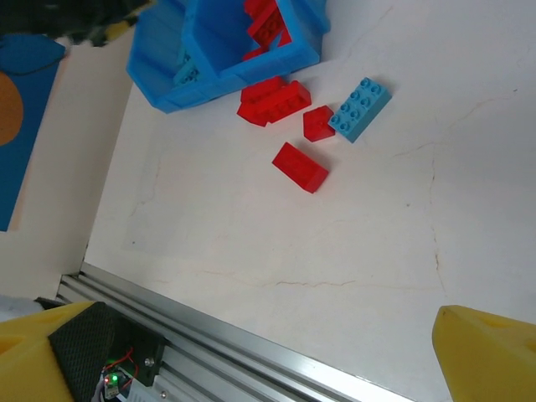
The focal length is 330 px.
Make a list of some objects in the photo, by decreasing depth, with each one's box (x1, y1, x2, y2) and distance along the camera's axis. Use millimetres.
blue toy brick: [178, 46, 191, 69]; 572 mm
blue toy brick: [173, 59, 199, 86]; 553 mm
red toy brick: [242, 47, 268, 61]; 473 mm
red toy brick: [247, 2, 285, 47]; 466 mm
blue plastic bin: [127, 0, 330, 113]; 453 mm
red toy brick: [237, 102, 268, 126]; 440 mm
red toy brick: [240, 76, 287, 102]; 437 mm
red toy brick: [278, 28, 291, 47]; 418 mm
red toy brick: [256, 81, 312, 123]; 403 mm
red toy brick: [303, 106, 335, 142]; 377 mm
red toy brick: [272, 142, 329, 193]; 365 mm
blue toy brick: [329, 78, 392, 143]; 344 mm

